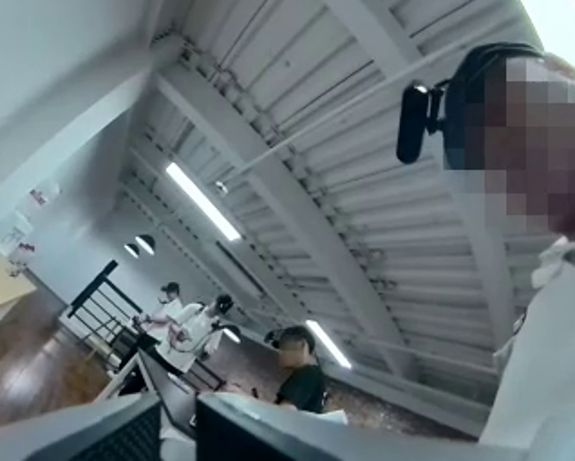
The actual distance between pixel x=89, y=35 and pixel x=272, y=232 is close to 3.1m.
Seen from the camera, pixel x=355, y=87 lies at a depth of 1.9m.
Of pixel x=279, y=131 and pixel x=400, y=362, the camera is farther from pixel x=400, y=362.
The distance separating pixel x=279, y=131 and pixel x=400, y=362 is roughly 3.5m.
